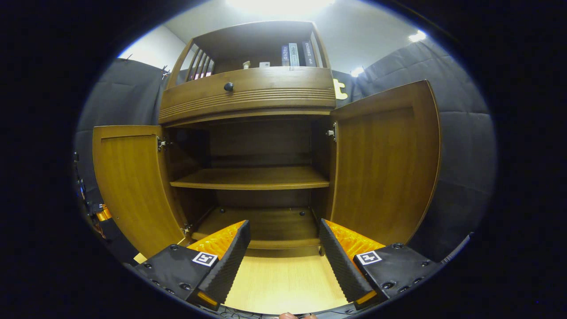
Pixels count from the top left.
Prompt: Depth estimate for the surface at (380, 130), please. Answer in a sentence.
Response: The estimated depth of the surface at (380, 130) from the camera is 18.2 centimeters.

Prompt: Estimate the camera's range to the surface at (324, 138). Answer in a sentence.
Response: Relative to the camera, the surface at (324, 138) sits at a depth of 44.1 centimeters.

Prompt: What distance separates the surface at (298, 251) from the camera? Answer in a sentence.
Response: The estimated depth of the surface at (298, 251) from the camera is 49.3 centimeters.

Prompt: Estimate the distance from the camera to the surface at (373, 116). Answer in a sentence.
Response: The image puts the surface at (373, 116) at a depth of 19.4 centimeters.

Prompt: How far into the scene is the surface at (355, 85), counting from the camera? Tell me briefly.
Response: The surface at (355, 85) sits 102.3 centimeters from the camera.

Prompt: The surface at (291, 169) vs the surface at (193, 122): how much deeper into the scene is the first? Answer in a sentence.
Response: The depth gap between the surface at (193, 122) and the farther surface at (291, 169) is 25.6 centimeters.

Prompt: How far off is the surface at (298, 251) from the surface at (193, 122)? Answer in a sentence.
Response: distance from the surface at (193, 122) to the surface at (298, 251) is roughly 66.1 centimeters

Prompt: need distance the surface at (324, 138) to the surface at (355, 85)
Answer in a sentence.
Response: Measured in 3D, the distance from the surface at (324, 138) to the surface at (355, 85) is 108.7 centimeters.

